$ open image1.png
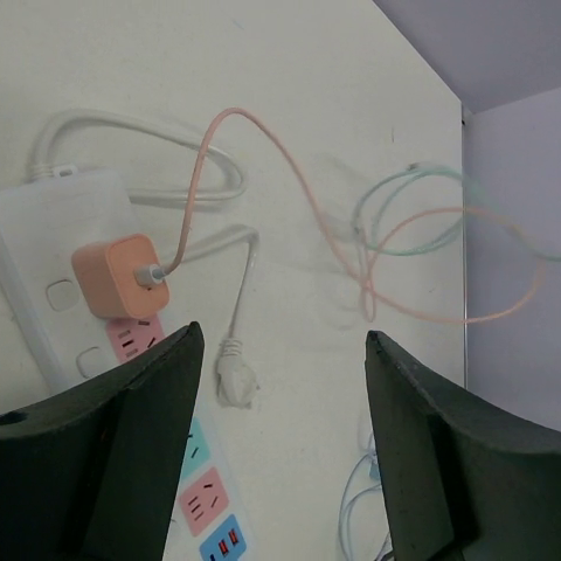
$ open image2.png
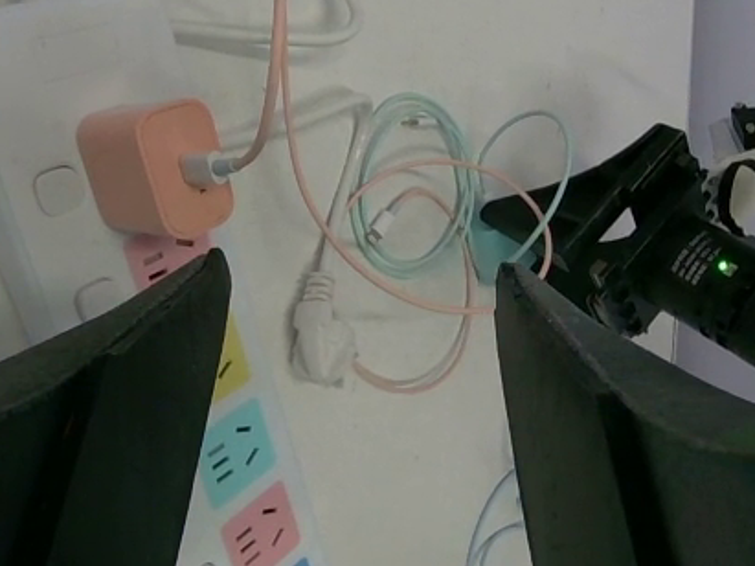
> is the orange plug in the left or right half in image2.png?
left
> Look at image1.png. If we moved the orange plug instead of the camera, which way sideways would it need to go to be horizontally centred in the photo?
right
